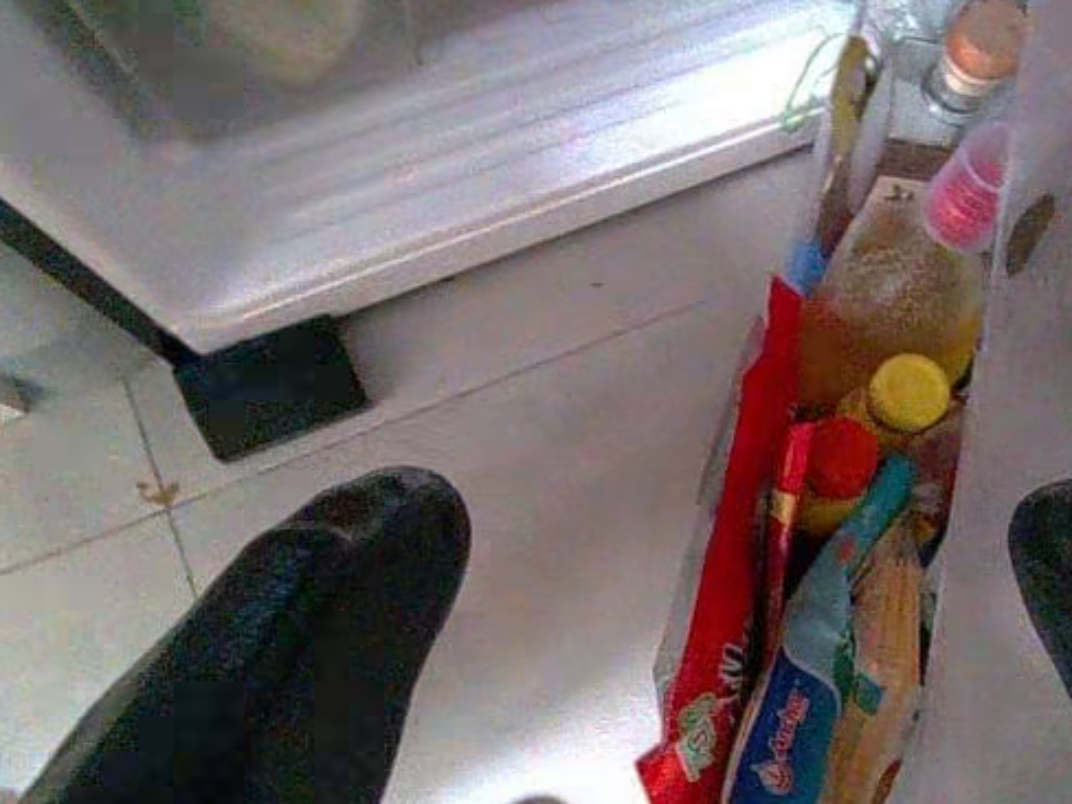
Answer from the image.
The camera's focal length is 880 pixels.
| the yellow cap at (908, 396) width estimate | 3.5 centimeters |
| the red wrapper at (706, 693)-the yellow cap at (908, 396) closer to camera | The red wrapper |
